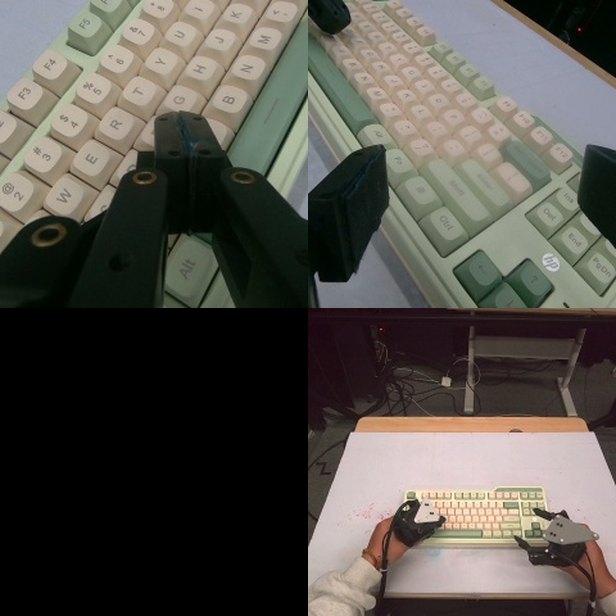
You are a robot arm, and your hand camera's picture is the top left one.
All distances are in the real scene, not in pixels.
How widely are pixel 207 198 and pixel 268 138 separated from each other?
4.5 cm

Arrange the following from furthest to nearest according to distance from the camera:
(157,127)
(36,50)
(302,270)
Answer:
(36,50)
(157,127)
(302,270)

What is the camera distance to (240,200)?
0.068 meters

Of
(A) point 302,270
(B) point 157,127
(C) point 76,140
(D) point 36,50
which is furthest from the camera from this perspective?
(D) point 36,50

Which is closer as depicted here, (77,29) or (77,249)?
(77,249)

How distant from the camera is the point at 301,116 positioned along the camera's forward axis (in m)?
0.119

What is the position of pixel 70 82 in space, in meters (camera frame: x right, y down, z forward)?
(-0.042, -0.035, 0.139)

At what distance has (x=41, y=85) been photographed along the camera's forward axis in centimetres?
13.7

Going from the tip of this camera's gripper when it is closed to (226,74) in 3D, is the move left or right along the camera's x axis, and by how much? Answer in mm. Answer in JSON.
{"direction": "right", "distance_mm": 26}

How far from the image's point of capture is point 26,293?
0.160ft

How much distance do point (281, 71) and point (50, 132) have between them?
10.8 centimetres

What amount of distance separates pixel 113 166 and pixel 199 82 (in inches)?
2.12

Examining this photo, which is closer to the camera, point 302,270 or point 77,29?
point 302,270

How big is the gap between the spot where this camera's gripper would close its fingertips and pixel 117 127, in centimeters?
3.0

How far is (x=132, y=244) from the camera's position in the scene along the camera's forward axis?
2.21 inches

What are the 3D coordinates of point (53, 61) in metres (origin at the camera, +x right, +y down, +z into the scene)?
(-0.049, -0.045, 0.137)

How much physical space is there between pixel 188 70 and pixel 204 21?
0.031 m

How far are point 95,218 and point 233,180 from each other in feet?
0.127

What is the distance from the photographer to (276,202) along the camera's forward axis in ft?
0.221

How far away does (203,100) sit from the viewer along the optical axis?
12.5 centimetres

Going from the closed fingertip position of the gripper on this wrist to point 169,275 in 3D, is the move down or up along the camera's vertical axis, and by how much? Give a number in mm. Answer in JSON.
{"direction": "down", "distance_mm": 47}

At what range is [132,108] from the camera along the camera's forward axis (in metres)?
0.127

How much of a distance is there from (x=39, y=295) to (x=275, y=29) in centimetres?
14.0

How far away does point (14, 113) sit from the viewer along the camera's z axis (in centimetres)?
13.4

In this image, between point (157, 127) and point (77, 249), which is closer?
point (77, 249)

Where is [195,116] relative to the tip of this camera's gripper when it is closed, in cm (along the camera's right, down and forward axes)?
(0.8, -1.0, 0.2)

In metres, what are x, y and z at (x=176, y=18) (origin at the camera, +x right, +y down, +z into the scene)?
(0.012, -0.071, 0.145)
